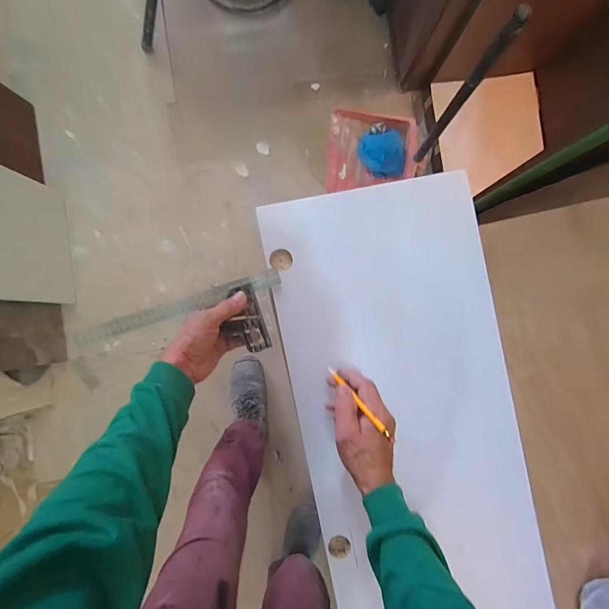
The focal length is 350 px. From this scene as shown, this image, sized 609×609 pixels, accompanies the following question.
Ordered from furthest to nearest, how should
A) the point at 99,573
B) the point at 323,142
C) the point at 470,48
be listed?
the point at 323,142 → the point at 470,48 → the point at 99,573

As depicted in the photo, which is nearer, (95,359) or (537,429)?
(537,429)

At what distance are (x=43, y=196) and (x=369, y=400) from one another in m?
1.113

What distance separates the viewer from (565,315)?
60.1 cm

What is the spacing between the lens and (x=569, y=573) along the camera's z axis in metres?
0.575

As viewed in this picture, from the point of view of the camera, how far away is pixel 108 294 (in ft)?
3.505

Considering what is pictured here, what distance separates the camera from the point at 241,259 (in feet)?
3.697

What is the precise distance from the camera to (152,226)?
3.686 feet

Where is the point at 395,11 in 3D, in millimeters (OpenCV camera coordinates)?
(281, -899, 1148)

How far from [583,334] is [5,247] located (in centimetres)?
131.4

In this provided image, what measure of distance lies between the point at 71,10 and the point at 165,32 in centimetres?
31.1

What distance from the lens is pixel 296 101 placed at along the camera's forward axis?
1187 mm

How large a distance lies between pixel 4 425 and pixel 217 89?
125.3cm

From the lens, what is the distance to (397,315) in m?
0.598

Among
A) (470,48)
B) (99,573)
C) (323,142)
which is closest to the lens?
(99,573)

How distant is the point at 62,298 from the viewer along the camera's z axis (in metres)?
1.069

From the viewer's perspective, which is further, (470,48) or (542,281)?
(470,48)

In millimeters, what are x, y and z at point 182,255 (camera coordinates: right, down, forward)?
(-384, -150, 1116)

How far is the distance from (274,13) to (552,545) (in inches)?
62.63

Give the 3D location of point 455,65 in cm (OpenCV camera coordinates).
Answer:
(43.1, -67.8, 105.6)

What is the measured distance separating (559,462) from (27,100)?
1.664 m

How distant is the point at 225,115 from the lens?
1.159 meters

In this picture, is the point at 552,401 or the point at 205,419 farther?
the point at 205,419
